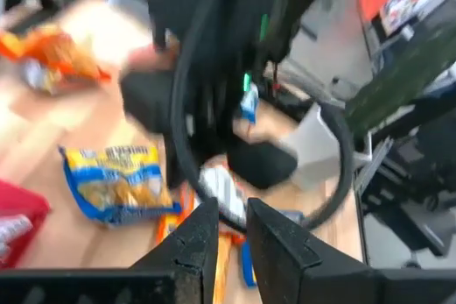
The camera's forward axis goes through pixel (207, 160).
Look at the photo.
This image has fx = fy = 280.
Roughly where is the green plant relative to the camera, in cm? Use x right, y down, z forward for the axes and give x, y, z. (28.6, -11.2, 42.6)
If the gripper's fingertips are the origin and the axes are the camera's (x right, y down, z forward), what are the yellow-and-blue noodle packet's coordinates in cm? (-12.1, 1.5, 24.5)
